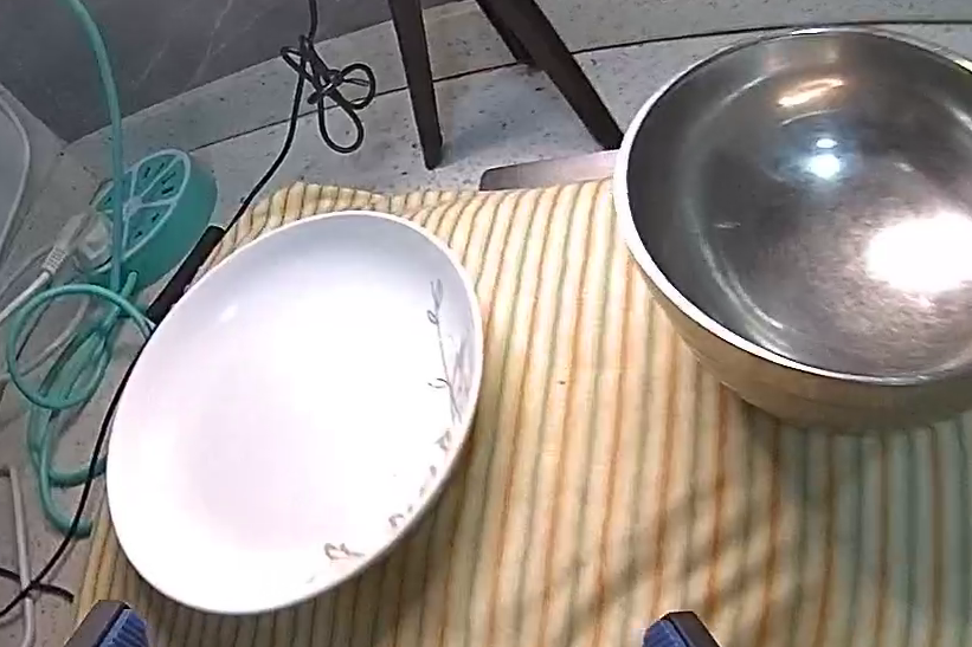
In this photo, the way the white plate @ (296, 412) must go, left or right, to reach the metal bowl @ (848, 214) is right.
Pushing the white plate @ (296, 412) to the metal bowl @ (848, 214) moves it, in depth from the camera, closer
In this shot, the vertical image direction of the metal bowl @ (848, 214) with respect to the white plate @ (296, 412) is up.
